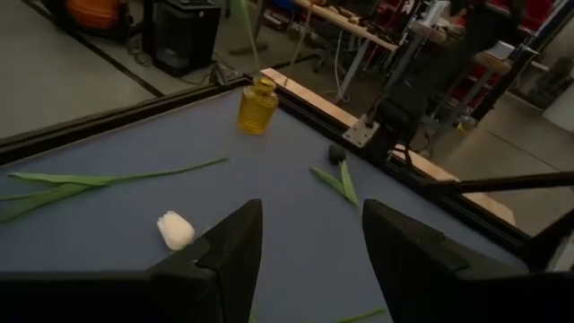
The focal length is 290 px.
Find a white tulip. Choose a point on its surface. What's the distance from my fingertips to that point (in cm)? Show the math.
Where the fingertips would meet: at (315, 215), depth: about 11.0 cm
White tulip: at (176, 229), depth: about 33.6 cm
Forward = object depth - fingertip depth = 33.6 - 11.0 = 22.6 cm
Right of the fingertips: about -14.1 cm
Down from the fingertips: about 5.6 cm
Total distance = sqrt(forward^2 + right^2 + down^2) = sqrt(22.6^2 + (-14.1)^2 + 5.6^2) = 27.2 cm
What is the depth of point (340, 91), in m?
3.029
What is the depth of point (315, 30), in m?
3.591
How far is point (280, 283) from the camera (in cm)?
35.6
